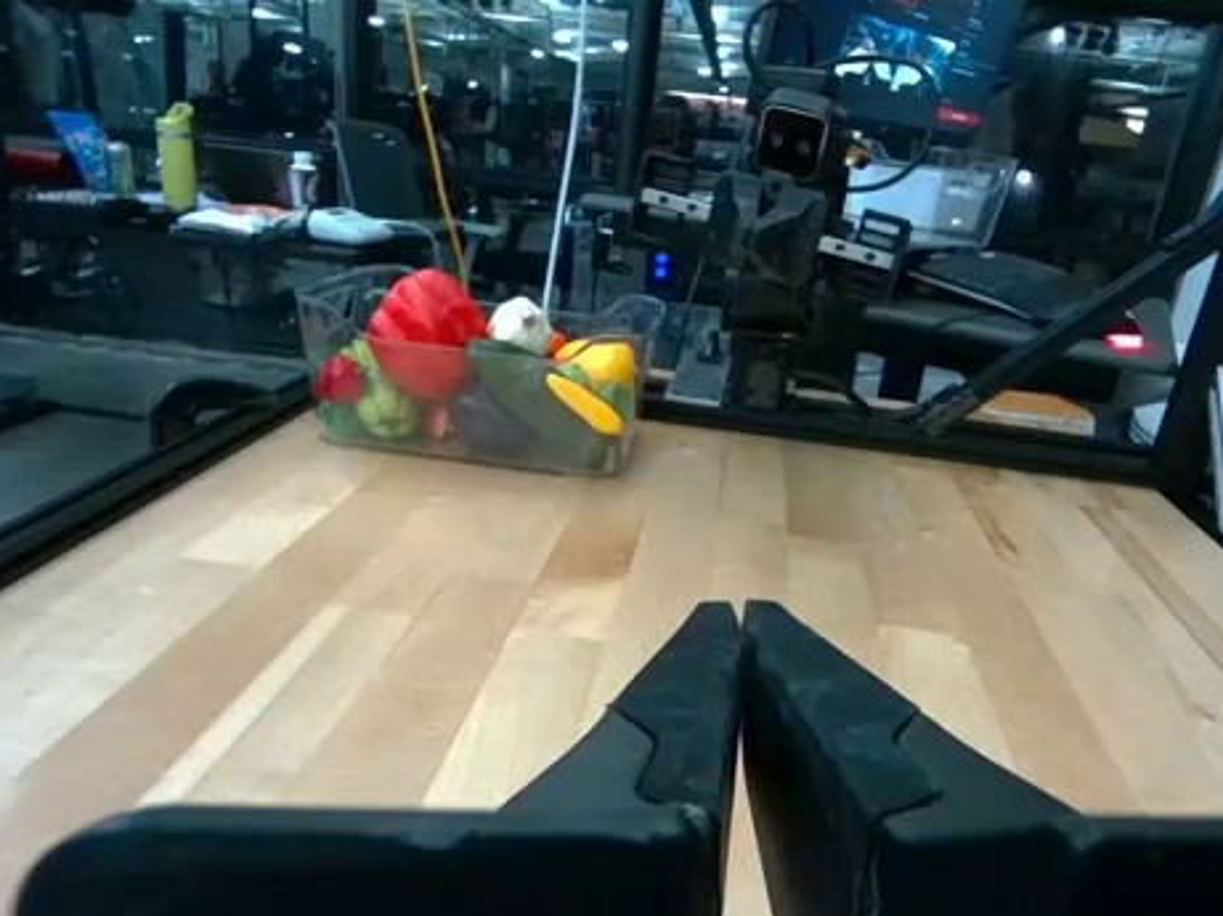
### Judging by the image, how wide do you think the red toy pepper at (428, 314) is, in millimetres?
82 mm wide.

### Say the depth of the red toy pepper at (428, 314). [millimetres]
Maybe 610 mm.

